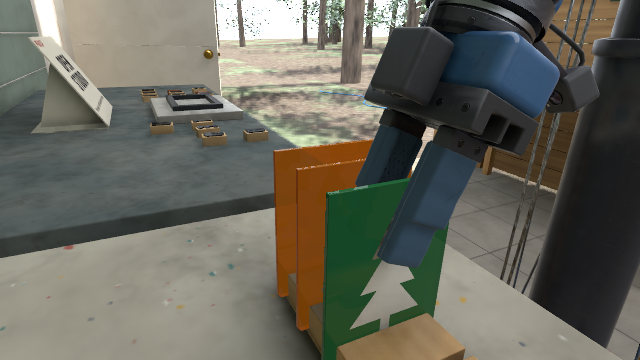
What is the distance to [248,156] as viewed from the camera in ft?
2.422

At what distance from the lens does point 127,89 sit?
61.94 inches

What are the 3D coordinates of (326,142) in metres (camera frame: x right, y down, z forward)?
(0.072, -0.415, 4.071)

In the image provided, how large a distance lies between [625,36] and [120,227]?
2.774ft

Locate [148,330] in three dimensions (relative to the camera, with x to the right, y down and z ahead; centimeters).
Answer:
(-14.0, 12.3, 30.1)

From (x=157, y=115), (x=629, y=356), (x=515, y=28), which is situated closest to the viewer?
(x=515, y=28)

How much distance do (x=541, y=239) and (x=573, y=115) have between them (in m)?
1.064

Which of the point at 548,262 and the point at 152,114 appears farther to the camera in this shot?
the point at 152,114

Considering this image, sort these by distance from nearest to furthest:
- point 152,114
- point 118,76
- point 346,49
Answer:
1. point 152,114
2. point 118,76
3. point 346,49

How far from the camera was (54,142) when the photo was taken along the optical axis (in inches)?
31.63

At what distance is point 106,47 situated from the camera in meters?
2.394

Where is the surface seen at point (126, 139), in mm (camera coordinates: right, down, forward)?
(-440, -92, 838)

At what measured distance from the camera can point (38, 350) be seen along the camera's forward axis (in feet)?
0.919

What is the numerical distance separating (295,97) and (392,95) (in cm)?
699.8

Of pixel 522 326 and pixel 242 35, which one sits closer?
pixel 522 326

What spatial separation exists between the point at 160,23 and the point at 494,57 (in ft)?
8.728

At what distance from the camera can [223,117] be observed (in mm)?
1036

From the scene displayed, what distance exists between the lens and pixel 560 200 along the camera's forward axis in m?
0.752

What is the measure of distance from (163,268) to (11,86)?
4.061ft

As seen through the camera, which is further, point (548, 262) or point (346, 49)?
point (346, 49)

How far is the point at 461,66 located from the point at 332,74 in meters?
11.356

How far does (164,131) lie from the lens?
2.912 ft

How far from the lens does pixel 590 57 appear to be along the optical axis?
2.470 m
